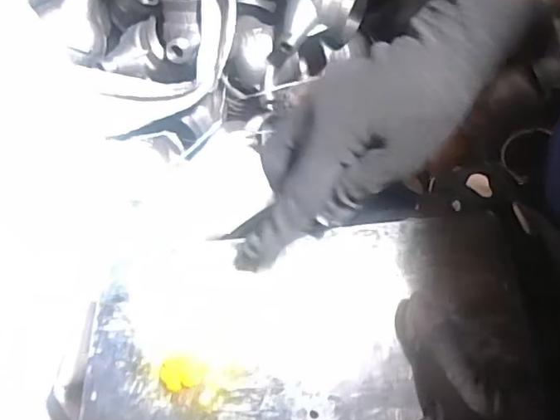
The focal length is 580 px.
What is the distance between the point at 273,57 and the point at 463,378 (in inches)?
21.30

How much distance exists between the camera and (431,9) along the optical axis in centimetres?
30.0

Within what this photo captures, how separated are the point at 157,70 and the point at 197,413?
0.506 metres

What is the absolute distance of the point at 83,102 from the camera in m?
0.684

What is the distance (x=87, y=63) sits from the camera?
0.695 meters

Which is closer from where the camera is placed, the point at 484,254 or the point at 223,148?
the point at 484,254

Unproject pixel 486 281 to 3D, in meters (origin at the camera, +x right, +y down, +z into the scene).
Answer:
(0.122, 0.043, 0.325)

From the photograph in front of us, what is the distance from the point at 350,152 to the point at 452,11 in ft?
0.298

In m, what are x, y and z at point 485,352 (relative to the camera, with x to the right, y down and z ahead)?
(0.111, 0.077, 0.298)

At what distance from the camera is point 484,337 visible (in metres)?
0.304

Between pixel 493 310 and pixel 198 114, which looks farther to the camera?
pixel 198 114

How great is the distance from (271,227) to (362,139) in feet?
0.232

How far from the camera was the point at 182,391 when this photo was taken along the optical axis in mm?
318

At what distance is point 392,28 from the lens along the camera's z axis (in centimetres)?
73.7

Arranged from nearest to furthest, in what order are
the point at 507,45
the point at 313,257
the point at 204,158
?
the point at 507,45, the point at 313,257, the point at 204,158

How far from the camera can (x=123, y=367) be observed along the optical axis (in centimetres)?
33.1

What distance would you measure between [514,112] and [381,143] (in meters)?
0.399

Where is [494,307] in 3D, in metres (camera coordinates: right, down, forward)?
(0.124, 0.056, 0.317)

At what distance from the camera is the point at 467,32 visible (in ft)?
0.921

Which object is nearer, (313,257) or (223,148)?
(313,257)

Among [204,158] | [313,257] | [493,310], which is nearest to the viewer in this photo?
[493,310]

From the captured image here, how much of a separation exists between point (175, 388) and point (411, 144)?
6.98 inches

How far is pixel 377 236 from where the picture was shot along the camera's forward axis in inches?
13.69
